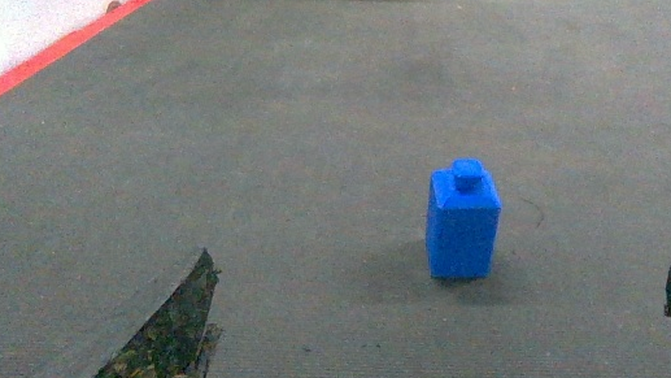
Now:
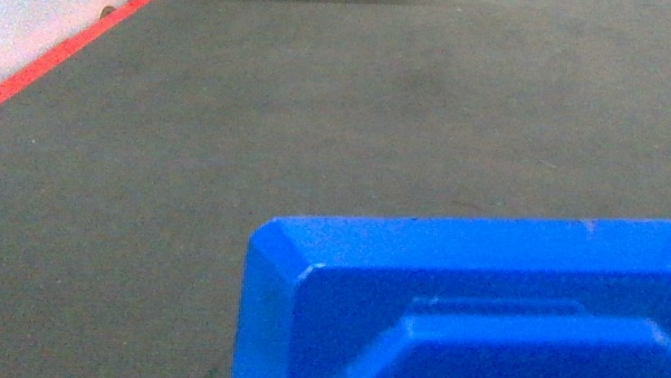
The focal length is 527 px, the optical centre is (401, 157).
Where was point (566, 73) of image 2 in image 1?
[564, 65]
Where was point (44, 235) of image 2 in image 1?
[55, 207]
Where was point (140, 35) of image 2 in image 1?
[146, 28]
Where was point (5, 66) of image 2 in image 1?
[15, 55]
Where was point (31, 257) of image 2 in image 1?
[43, 226]
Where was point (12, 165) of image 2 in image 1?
[22, 144]
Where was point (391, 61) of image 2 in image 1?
[392, 53]
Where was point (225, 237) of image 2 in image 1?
[231, 209]
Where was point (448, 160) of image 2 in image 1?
[448, 142]
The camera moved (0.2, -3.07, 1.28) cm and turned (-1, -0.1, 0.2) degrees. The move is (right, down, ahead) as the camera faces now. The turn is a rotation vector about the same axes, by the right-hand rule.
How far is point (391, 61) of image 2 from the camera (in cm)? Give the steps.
Same point in image 1: (392, 53)
Lens distortion: small
Corrected for the turn = (392, 53) rotated by (1, 0.1, -0.2) degrees = (393, 43)
Disparity in y = 43 − 61 = -18 px
Pixels from centre = 43 − 157 = -114 px
Depth = (focal length × move down − pixels from centre × move ahead) ÷ disparity = (527 × (-3.07) − (-114) × 1.28) ÷ (-18) = (-1617.89 − (-145.92)) ÷ (-18) = -1471.97 ÷ (-18) = 81.8 cm
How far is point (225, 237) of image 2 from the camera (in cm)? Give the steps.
Same point in image 1: (231, 209)
Lens distortion: small
Corrected for the turn = (231, 209) rotated by (1, 0.1, -0.2) degrees = (232, 200)
Disparity in y = 200 − 237 = -37 px
Pixels from centre = 200 − 157 = 43 px
Depth = (focal length × move down − pixels from centre × move ahead) ÷ disparity = (527 × (-3.07) − 43 × 1.28) ÷ (-37) = (-1617.89 − 55.04) ÷ (-37) = -1672.93 ÷ (-37) = 45.2 cm
